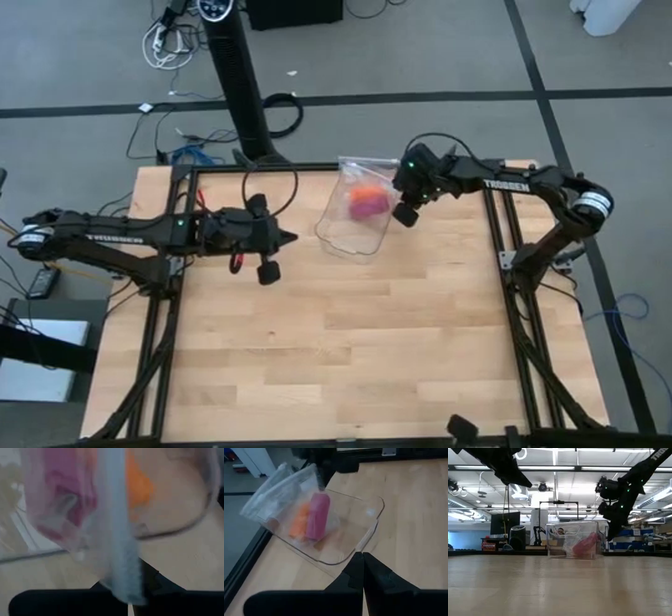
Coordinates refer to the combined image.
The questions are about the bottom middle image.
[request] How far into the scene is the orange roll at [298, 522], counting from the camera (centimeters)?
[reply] 38.4 cm
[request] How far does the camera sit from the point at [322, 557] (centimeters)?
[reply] 36.3 cm
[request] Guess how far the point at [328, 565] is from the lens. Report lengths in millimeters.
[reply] 347 mm
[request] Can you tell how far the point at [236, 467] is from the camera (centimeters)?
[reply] 265.5 cm
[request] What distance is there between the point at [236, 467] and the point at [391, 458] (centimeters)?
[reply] 292.1 cm
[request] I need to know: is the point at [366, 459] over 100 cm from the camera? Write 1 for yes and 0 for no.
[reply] 0
